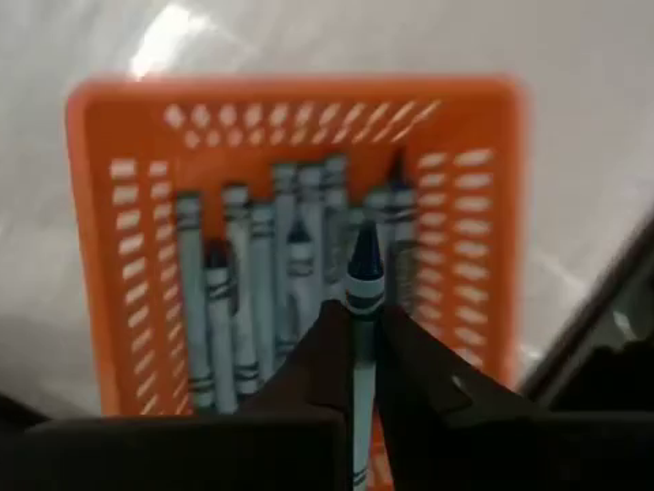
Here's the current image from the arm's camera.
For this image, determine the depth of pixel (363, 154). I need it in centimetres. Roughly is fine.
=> 15 centimetres
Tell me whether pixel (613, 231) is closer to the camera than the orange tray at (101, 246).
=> Nope
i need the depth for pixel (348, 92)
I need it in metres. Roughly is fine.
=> 0.10 metres
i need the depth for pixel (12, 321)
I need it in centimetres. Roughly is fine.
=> 14 centimetres
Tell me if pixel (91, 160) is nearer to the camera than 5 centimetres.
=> Nope
